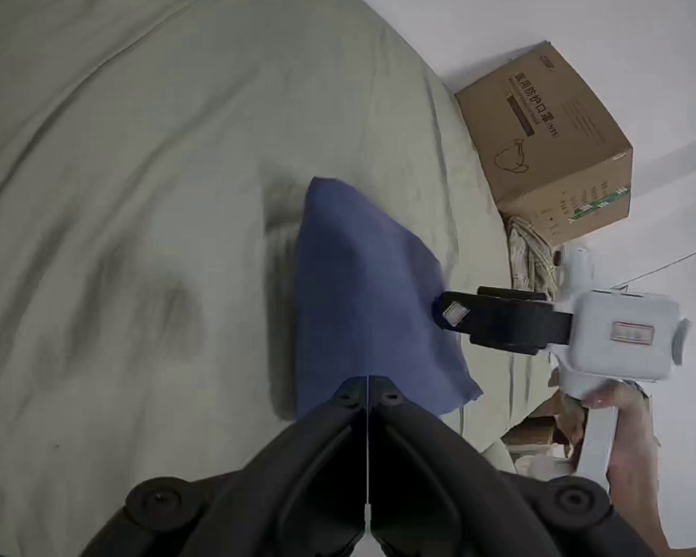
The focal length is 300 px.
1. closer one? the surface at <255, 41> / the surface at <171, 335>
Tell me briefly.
Closer: the surface at <171, 335>
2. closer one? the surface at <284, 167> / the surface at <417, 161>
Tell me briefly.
Closer: the surface at <284, 167>
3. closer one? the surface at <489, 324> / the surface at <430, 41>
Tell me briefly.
Closer: the surface at <489, 324>
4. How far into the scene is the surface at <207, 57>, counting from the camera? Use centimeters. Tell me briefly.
Somewhere near 20.2 cm.
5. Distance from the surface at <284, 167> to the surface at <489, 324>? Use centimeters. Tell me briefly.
About 21.4 cm.
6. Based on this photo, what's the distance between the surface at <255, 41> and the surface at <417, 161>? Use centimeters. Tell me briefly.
Roughly 30.6 cm in a straight line.
